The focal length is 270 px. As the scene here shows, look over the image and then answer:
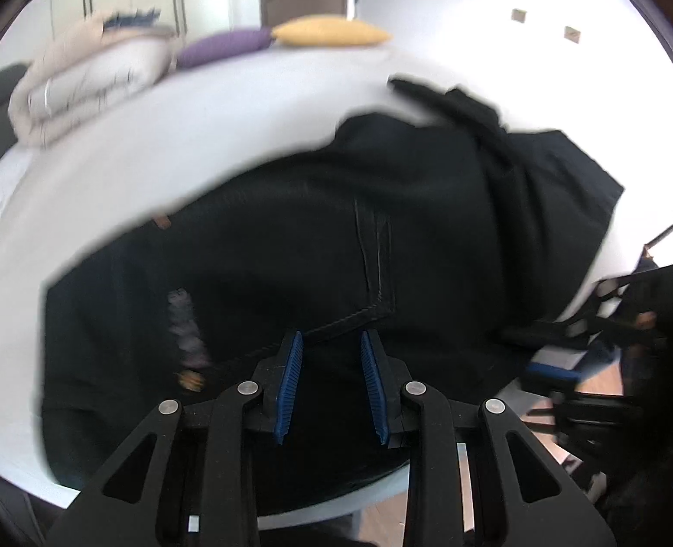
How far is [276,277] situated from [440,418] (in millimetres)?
111

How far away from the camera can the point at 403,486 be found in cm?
10.8

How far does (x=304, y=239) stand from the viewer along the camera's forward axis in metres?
0.16

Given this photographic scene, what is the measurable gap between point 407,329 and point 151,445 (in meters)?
0.13

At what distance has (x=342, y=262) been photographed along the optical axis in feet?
0.51

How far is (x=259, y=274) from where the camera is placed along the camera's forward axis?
148 mm

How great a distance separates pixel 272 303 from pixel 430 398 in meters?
0.10

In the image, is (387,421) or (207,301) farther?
(207,301)

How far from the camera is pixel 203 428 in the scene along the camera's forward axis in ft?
0.20

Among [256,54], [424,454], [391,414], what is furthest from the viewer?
[256,54]

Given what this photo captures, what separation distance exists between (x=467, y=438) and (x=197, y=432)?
8.4cm

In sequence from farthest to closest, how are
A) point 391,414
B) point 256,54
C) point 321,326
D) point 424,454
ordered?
point 256,54, point 321,326, point 391,414, point 424,454

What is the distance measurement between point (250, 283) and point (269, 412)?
88 millimetres

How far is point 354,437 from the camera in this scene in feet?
0.36

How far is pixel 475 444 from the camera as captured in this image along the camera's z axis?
0.212 feet

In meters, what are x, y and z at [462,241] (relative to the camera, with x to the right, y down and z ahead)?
(0.089, -0.022, 0.174)

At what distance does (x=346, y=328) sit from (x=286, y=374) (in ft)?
0.19

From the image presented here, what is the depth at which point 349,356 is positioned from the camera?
0.13 metres

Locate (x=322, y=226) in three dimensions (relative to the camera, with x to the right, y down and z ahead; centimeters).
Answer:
(-0.9, -2.9, 16.5)

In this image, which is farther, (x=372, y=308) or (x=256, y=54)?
(x=256, y=54)

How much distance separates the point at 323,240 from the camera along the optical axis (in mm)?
161

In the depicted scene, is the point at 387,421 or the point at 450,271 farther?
the point at 450,271

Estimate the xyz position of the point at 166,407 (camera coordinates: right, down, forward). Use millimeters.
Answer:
(-54, 43, 64)
